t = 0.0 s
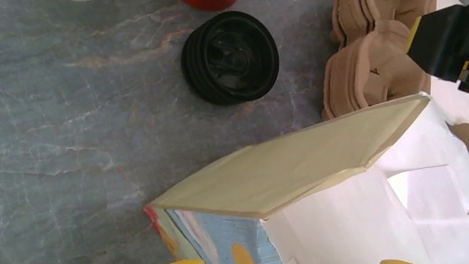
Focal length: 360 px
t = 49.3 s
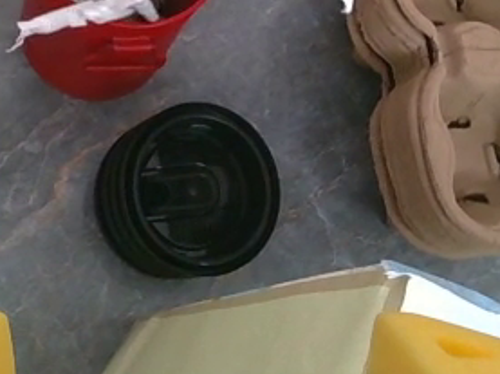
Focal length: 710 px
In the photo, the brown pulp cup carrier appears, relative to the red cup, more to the right.
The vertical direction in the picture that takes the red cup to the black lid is down.
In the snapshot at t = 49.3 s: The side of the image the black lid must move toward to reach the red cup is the left.
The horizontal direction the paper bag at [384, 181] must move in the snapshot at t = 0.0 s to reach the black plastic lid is left.
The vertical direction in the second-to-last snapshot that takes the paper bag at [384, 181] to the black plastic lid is up.
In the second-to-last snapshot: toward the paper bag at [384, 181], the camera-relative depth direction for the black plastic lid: closer
